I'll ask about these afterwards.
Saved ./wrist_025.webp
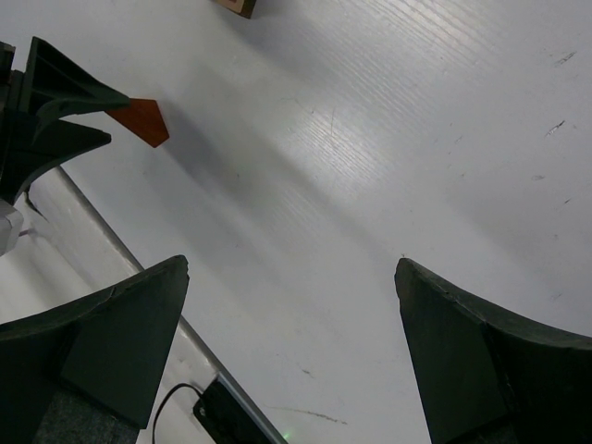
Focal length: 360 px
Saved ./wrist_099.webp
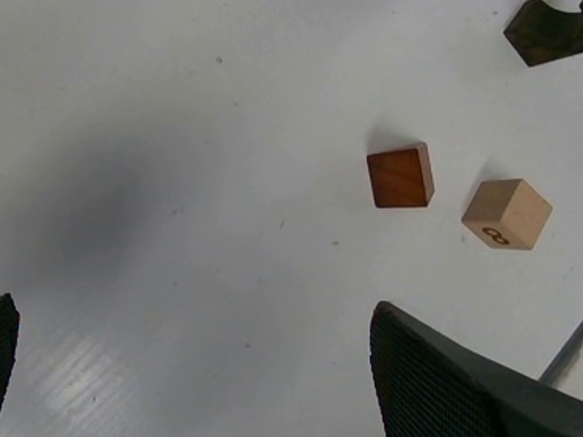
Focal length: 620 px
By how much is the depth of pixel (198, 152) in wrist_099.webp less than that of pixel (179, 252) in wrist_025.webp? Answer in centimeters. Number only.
11.0
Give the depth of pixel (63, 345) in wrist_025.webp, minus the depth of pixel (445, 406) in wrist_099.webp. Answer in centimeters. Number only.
-2.7
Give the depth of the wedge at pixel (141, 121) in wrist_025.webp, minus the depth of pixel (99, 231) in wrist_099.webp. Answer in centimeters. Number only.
8.9
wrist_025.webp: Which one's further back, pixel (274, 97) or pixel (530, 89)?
pixel (274, 97)
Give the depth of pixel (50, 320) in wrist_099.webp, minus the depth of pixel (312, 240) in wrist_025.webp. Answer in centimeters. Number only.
-4.9
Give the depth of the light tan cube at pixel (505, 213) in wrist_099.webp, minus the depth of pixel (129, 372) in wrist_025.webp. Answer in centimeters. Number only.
25.0
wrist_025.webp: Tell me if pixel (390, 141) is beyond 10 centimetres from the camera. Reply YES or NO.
YES
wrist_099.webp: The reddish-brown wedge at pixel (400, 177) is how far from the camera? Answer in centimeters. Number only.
32.3
